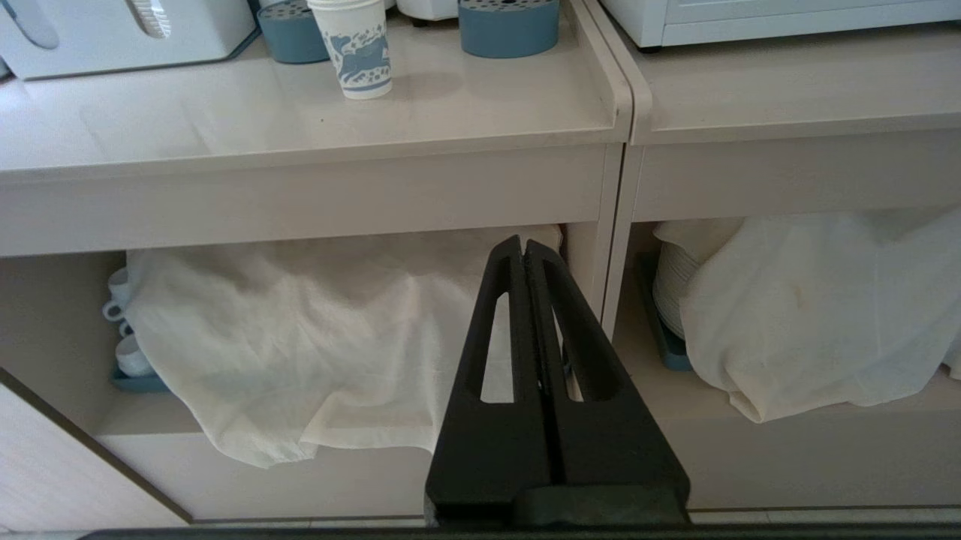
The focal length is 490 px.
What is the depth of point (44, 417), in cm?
73.0
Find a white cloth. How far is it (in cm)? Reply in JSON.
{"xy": [302, 332], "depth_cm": 74.4}
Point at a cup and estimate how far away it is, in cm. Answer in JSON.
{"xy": [131, 358], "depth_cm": 82.2}
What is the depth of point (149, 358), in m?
0.772
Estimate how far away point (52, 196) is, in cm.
46.7
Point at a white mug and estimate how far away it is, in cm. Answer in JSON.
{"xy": [118, 283], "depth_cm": 82.7}
